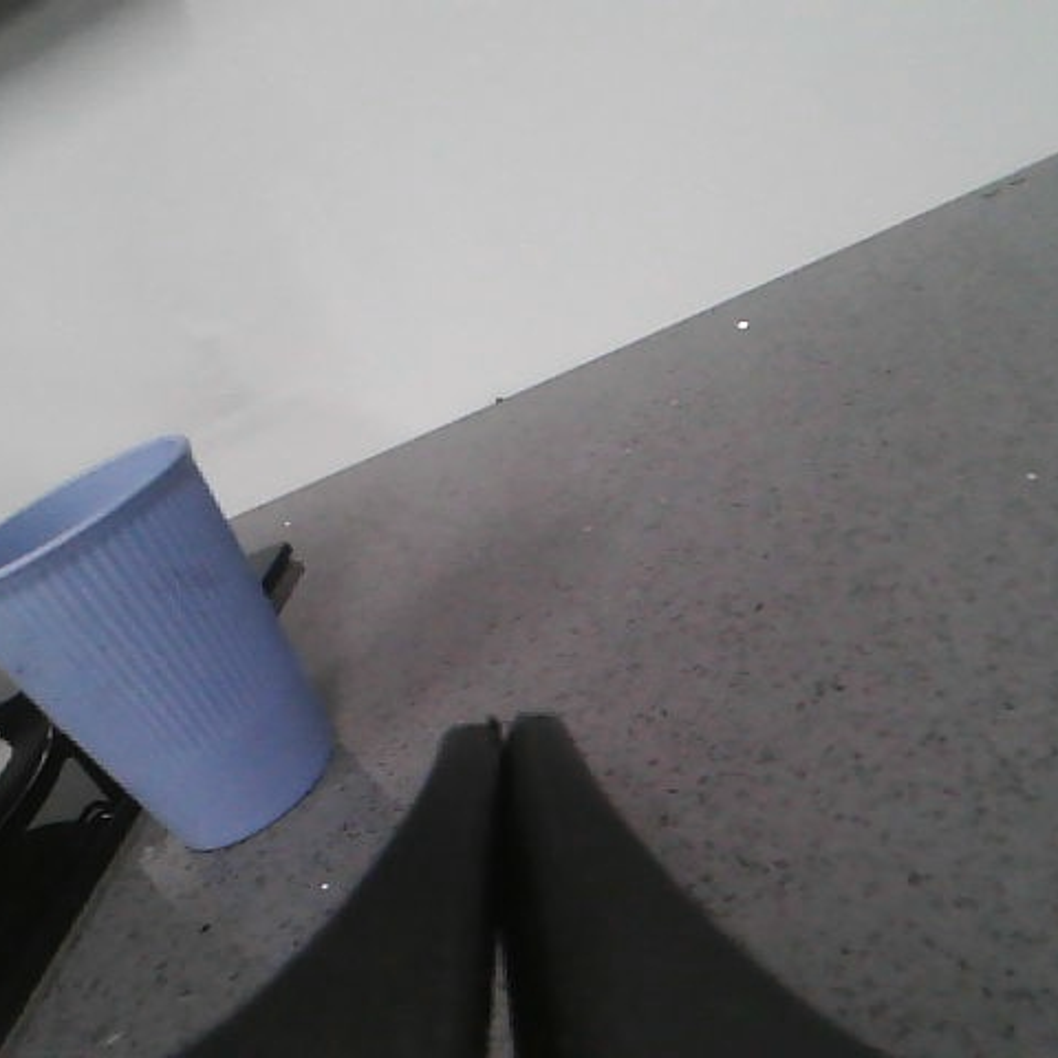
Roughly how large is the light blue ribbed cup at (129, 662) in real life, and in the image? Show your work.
True span ≈ 12.0 cm
Edges: (46, 497), (222, 845)
Span in pixels = √((222 − 46)² + (845 − 497)²) = 390 px
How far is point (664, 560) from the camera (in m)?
0.347
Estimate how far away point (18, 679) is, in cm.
29.4
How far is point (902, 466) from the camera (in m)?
0.326
